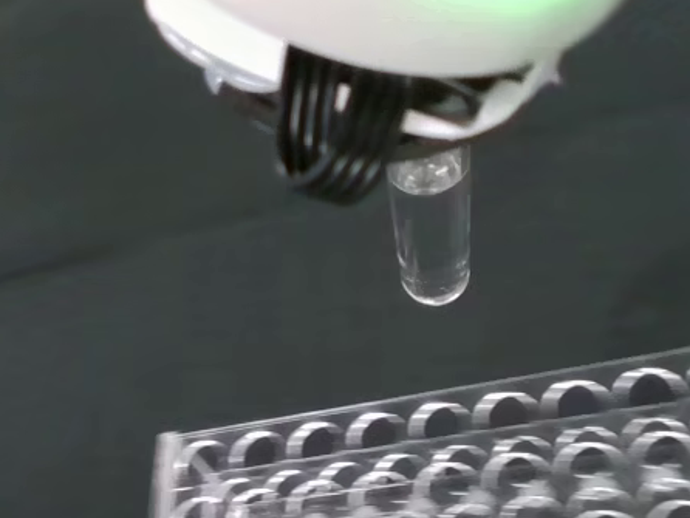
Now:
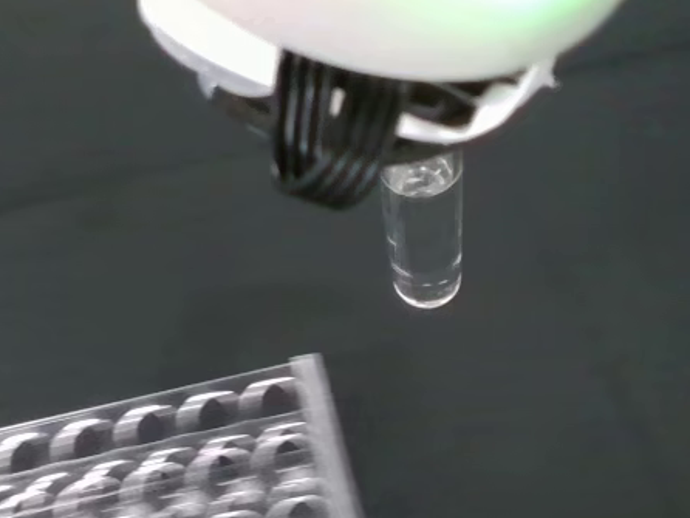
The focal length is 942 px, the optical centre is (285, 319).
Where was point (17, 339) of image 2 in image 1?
[419, 306]
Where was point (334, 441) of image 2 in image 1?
out of view
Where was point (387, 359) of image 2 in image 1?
out of view
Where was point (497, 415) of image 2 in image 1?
out of view
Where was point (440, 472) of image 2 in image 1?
out of view
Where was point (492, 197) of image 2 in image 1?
out of view
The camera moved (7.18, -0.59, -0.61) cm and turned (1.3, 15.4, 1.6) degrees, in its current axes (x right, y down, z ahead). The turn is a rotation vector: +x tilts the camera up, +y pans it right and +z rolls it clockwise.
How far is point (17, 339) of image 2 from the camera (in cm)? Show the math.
Match in image 1: (419, 306)
Lens distortion: small
With the camera's turn undone = (419, 306) rotated by (-1.3, -15.4, -1.6) degrees = (164, 327)
Shift in x = 164 - 17 = 147 px
Pixels from centre = 164 - 285 = -121 px
Depth = (focal length × move right - pixels from centre × move ahead) / shift = (942 × 7.18 - (-121) × (-0.61)) / 147 = (6763.56 - 73.81) / 147 = 6689.75 / 147 = 45.5 cm
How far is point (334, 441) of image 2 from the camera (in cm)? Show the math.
Match in image 1: out of view, so can't triangulate
Estimated depth ≈ 40.8 cm
